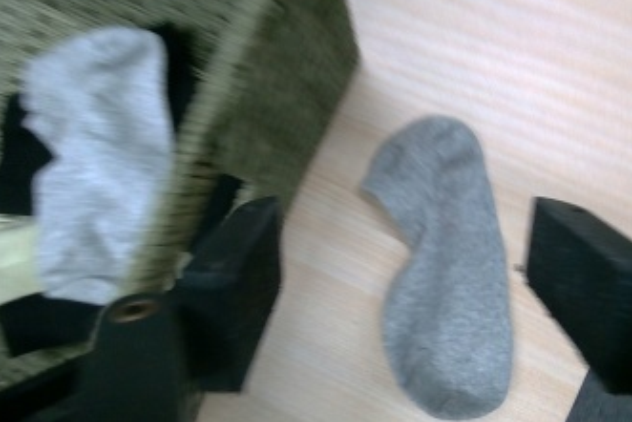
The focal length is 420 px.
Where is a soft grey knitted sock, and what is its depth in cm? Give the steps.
Location: (445, 314)
Edges: (400, 274), (502, 260)
Span in pixels = √((502 - 400)² + (274 - 260)²) = 103 px
Actual span ≈ 5.5 cm
Depth = focal length × actual span / span in pixels = 420 × 5.5 / 103 = 22.4 cm
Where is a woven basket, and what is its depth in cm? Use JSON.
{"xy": [266, 18], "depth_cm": 12.1}
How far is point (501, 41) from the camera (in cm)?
22.8
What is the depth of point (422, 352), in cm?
22.4
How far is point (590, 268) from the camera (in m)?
0.07
